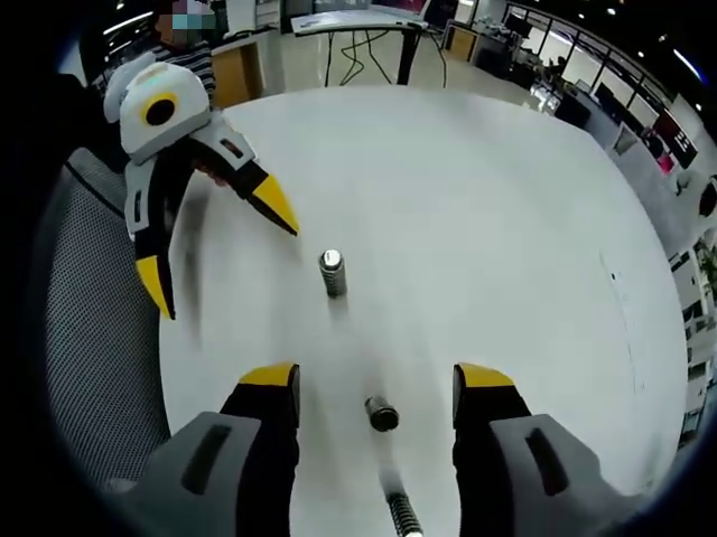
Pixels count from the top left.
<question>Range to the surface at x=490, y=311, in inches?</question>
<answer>About 7.5 in from the camera.</answer>
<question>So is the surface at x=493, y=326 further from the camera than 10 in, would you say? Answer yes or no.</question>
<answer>No.</answer>
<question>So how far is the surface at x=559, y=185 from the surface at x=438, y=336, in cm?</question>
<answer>Somewhere around 35.4 cm.</answer>
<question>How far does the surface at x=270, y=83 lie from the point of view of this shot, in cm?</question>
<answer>Close to 181.0 cm.</answer>
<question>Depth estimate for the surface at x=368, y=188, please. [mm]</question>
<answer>Maybe 246 mm.</answer>
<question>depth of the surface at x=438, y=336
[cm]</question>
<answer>Approximately 18.0 cm.</answer>
